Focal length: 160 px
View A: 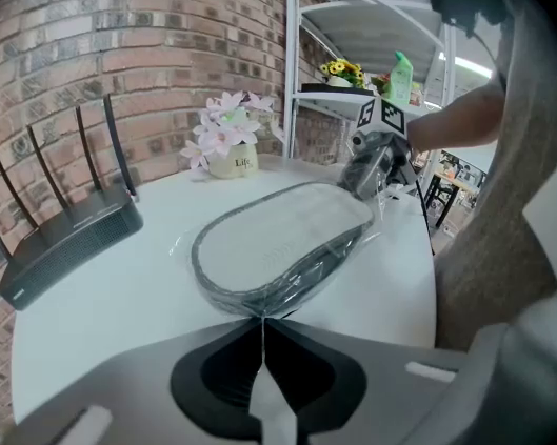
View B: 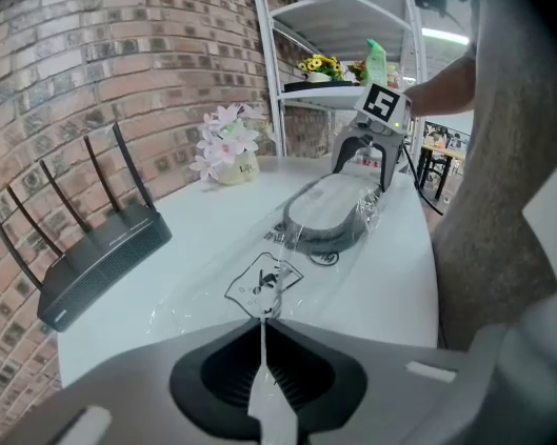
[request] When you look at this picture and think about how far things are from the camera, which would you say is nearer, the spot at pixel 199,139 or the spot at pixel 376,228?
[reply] the spot at pixel 376,228
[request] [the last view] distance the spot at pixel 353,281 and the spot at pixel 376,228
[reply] 11.1 cm
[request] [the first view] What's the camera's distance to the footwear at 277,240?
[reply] 20.2 cm
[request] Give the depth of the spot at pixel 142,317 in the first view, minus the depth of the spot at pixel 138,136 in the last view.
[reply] -21.2 cm
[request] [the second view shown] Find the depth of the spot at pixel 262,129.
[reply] 36.3 cm
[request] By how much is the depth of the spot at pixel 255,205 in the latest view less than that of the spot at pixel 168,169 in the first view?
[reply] 9.0 cm
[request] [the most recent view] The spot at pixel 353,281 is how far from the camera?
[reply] 15.5 cm
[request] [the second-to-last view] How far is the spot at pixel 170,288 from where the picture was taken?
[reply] 12.1 cm
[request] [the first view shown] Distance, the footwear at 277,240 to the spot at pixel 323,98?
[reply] 63.1 cm
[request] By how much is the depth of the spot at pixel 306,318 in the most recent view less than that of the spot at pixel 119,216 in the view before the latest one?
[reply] 2.1 cm
